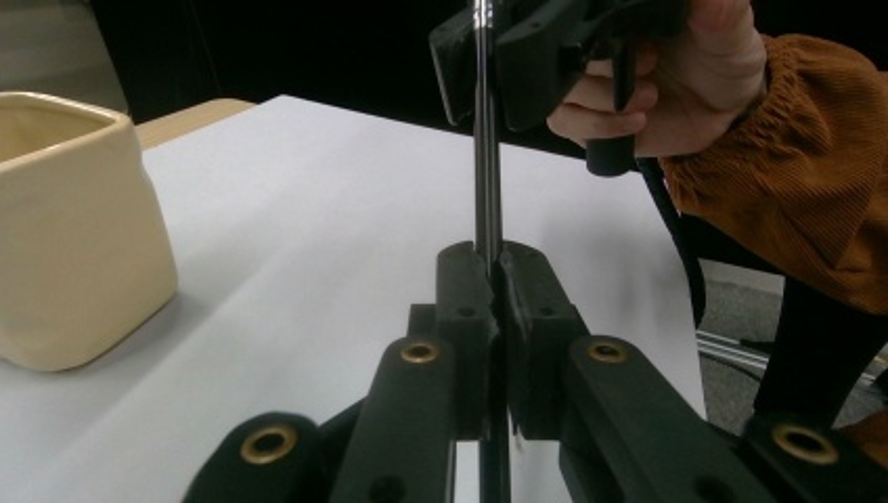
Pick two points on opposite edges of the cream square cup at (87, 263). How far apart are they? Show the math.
Actual span ≈ 12.7 cm
Endpoints: (87, 105), (87, 361)
Span in the image = 361 − 105 = 256 px
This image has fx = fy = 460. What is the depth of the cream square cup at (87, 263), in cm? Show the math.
Depth = focal length × actual span ÷ span in the image = 460 × 12.7 ÷ 256 = 22.8 cm
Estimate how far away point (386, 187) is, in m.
0.422
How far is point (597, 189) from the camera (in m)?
0.464
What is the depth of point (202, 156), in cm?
43.6
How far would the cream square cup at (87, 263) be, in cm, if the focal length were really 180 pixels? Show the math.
Depth = focal length × actual span ÷ span in the image = 180 × 12.7 ÷ 256 = 8.9 cm
